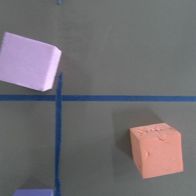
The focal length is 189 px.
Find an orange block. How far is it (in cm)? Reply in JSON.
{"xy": [156, 150], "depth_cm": 26.4}
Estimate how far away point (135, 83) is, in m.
0.312
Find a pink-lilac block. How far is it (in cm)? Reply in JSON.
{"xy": [27, 61], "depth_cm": 23.3}
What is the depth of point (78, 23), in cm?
29.1
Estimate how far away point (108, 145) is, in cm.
31.9
